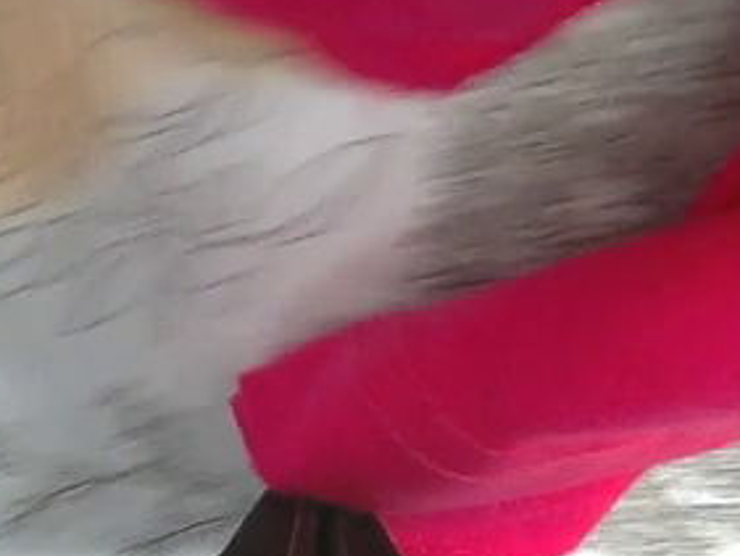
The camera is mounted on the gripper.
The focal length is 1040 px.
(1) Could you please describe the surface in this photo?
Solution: It is a pale grey and whitish surface with darker streaks, blurred by motion.
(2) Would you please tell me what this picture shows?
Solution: It is a blurry close-up of bright crimson-pink material, apparently fabric, over a streaky grey and white surface, with a dark object at the bottom edge.
(3) How long would a straight line from point x=301, y=69 to the point at x=691, y=338 be? Report lengths in mm. Just the number.
Solution: 55
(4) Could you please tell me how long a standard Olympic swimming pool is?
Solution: A standard Olympic swimming pool is 50 metres long.
(5) Is it the point at x=691, y=338 or point x=32, y=335 that's farther from the camera?
Solution: point x=32, y=335
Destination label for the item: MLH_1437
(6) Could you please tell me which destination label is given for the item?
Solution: MLH_1437
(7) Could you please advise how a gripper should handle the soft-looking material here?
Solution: Pinch it gently by an edge or fold and lift it slowly so that it doesn't snag or slip.
